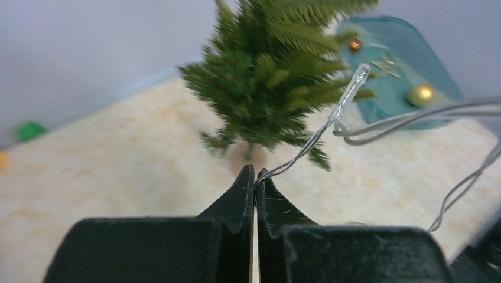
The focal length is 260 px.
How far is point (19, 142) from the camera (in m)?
0.54
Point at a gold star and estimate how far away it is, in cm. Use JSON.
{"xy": [389, 66], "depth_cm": 75.7}
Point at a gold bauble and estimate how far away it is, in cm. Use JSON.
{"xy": [422, 94], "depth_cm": 65.7}
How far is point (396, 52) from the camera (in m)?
0.79
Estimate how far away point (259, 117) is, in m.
0.28
